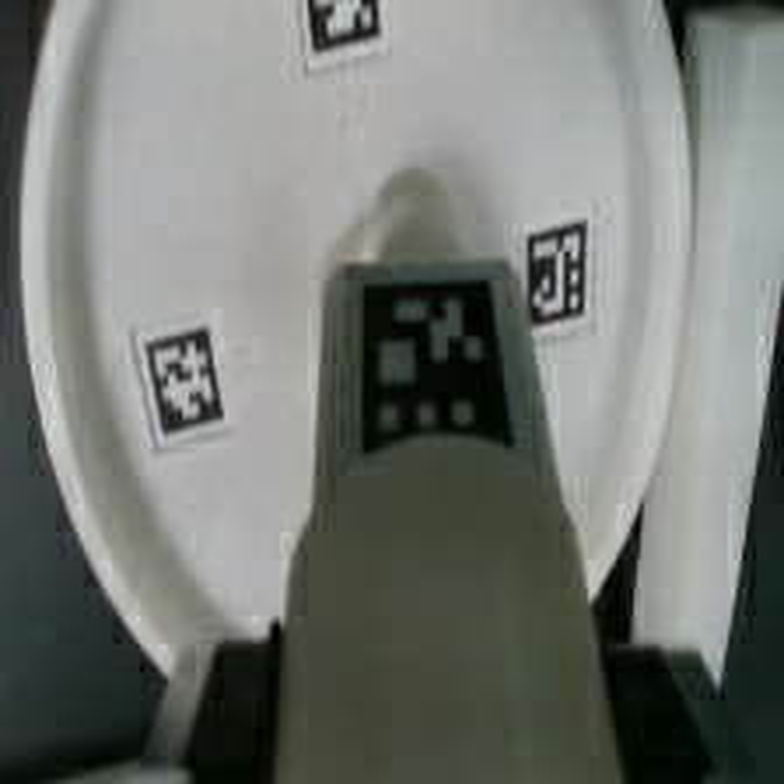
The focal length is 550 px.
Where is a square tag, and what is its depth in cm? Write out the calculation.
Location: (180, 362)
Opposite edges: (143, 389), (222, 373)
Span in the image = sqrt((222 - 143)^2 + (389 - 373)^2) = 81 px
Actual span ≈ 2.5 cm
Depth = focal length * actual span / span in the image = 550 * 2.5 / 81 = 17.0 cm
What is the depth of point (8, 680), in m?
0.207
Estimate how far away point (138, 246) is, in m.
0.165
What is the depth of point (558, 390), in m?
0.197
